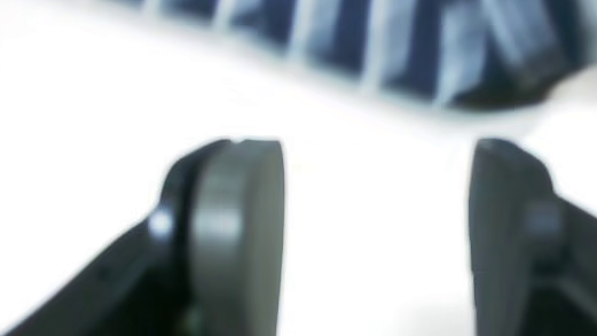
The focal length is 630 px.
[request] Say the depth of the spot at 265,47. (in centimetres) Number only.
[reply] 22.7
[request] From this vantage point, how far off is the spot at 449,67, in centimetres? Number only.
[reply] 21.9
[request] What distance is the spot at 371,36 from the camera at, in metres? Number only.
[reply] 0.225
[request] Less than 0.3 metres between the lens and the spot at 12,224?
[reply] yes
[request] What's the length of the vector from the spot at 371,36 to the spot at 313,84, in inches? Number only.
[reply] 1.1
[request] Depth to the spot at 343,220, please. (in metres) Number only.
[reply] 0.207
